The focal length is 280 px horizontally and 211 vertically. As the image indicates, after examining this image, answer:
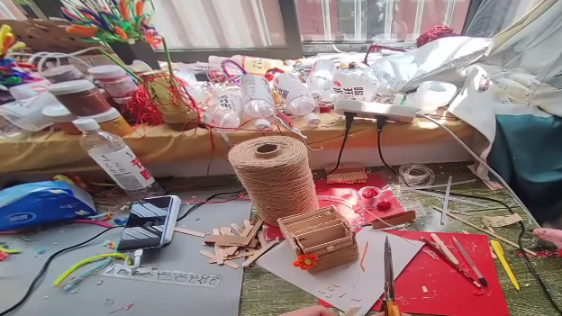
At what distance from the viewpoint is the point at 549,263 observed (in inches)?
14.24

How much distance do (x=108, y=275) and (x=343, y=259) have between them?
16.29 inches

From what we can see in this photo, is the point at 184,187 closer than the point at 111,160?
No

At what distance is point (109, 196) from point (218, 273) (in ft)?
1.38

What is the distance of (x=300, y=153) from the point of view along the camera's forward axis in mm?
503

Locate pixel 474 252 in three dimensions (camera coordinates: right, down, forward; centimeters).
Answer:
(33.8, 21.0, 41.2)

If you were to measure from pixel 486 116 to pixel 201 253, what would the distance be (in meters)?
0.69

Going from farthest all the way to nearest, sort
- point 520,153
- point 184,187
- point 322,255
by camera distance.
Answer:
point 184,187, point 520,153, point 322,255

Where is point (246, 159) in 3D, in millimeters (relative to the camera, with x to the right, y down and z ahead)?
(-51, 5, 499)

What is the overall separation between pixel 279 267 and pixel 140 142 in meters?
0.44

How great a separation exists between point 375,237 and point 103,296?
482 millimetres

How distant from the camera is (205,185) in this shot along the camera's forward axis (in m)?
0.78

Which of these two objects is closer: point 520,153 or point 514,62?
point 520,153

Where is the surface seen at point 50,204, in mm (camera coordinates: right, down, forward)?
(-423, 130, 670)

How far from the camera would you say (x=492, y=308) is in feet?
1.02

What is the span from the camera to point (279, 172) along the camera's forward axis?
0.48m

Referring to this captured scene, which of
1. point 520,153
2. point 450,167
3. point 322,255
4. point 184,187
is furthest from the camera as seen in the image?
point 184,187

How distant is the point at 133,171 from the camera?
0.69 metres

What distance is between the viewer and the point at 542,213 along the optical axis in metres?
0.61

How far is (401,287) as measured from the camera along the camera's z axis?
1.254 feet

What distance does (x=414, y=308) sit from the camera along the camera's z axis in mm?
340

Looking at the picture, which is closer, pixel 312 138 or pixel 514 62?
pixel 312 138

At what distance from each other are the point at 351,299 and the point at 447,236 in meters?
0.24
